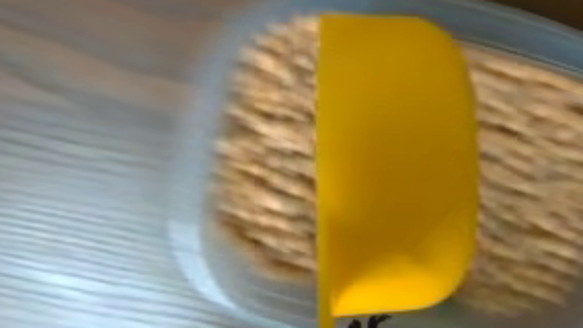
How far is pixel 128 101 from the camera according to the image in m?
0.276

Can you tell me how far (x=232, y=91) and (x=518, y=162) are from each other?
0.103 metres

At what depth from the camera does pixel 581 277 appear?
24.0 centimetres

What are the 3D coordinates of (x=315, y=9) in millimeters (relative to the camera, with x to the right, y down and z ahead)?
(7, -47, 203)

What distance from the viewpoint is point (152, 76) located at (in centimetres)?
27.2

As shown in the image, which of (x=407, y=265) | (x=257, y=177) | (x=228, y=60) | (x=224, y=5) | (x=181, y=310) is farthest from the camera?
(x=181, y=310)

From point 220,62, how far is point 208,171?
37mm

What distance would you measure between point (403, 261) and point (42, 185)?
21.7 centimetres

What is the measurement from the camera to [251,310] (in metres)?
0.223

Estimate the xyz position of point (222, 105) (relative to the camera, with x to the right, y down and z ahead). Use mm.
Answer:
(-21, -18, 210)

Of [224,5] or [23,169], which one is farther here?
[23,169]

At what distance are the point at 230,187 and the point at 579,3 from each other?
0.160 metres

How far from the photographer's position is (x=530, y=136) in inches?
9.04

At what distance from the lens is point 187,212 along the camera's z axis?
0.706 ft

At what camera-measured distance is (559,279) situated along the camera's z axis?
0.244 m

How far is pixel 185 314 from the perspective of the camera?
1.000 feet

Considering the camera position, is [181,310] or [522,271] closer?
[522,271]
